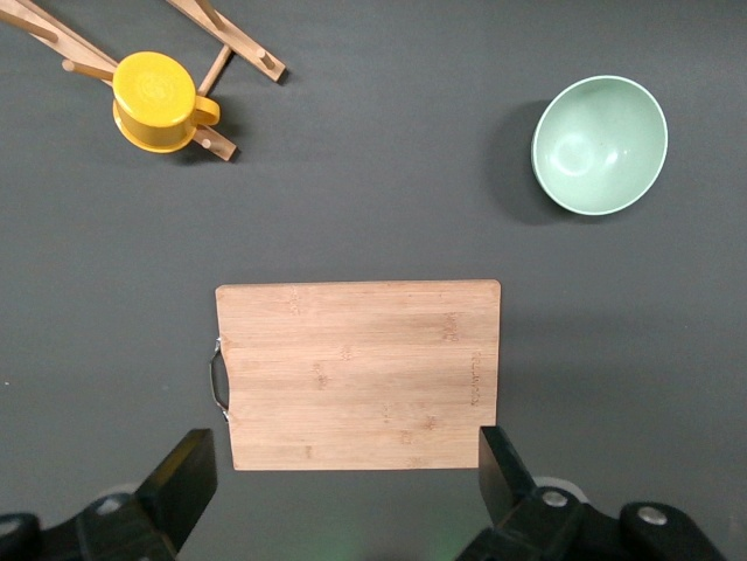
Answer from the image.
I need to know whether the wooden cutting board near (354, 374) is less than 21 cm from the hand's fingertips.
No.
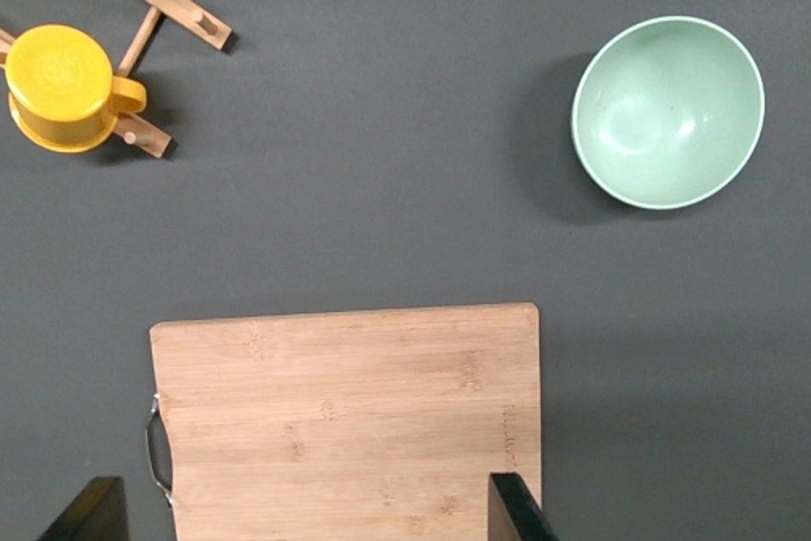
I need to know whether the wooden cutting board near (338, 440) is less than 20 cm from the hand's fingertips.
No.
